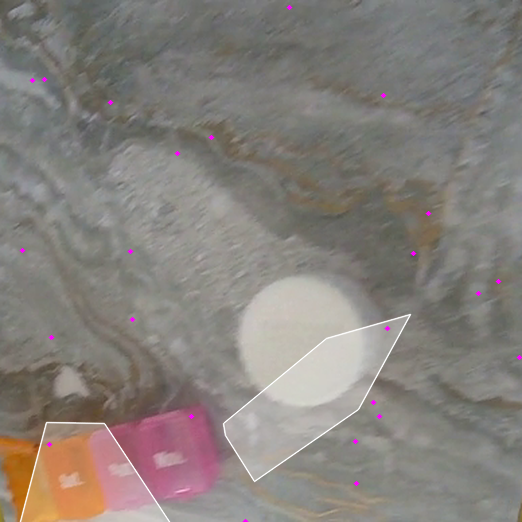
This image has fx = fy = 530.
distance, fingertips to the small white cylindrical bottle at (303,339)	7.4 centimetres
